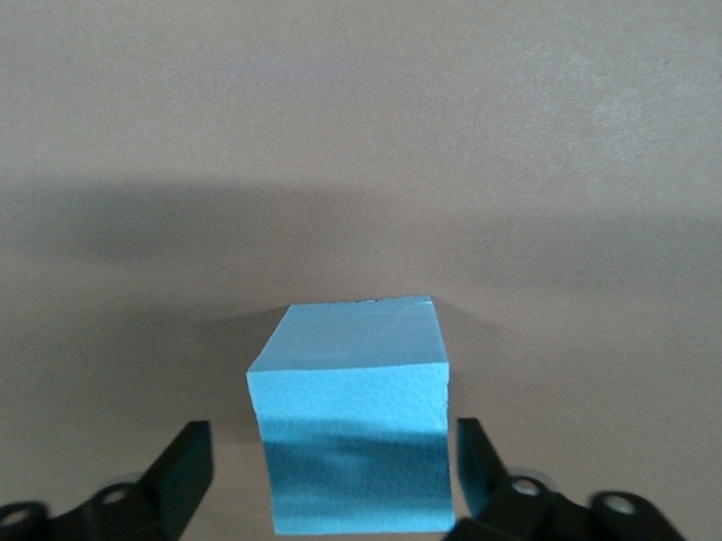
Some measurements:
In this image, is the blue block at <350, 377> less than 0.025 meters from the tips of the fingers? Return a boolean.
false
